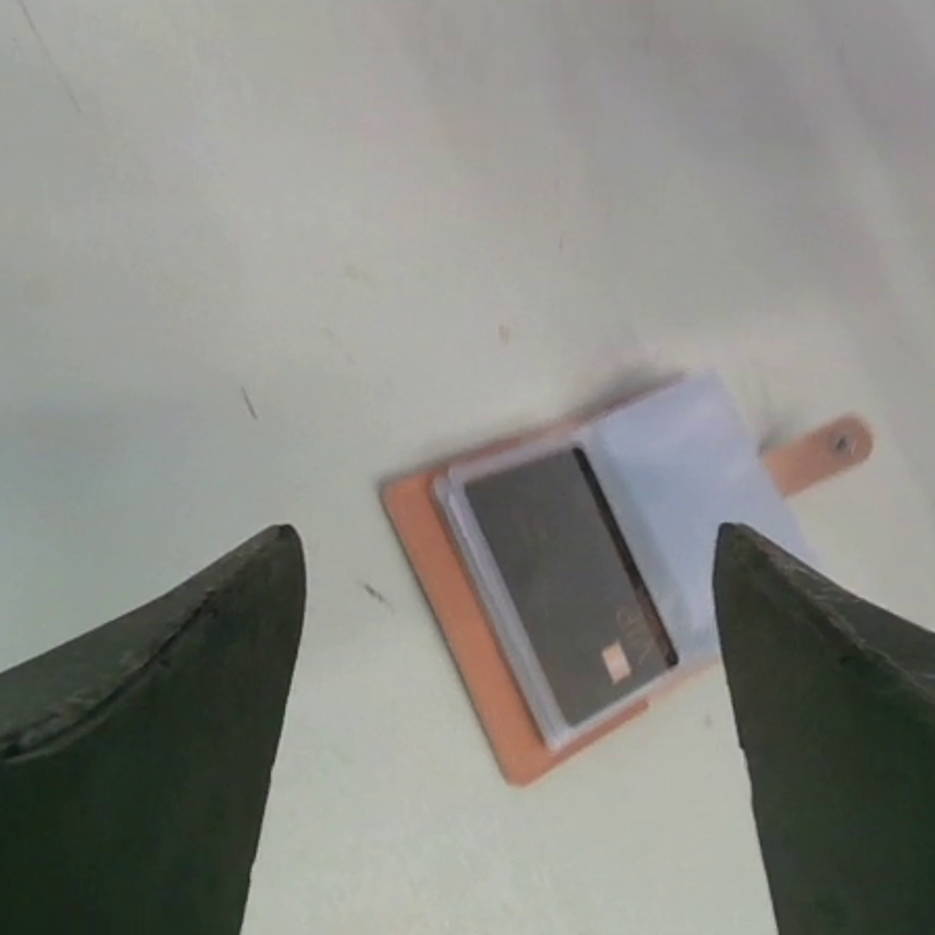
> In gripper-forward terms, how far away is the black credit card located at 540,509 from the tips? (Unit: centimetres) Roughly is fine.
Approximately 10 cm
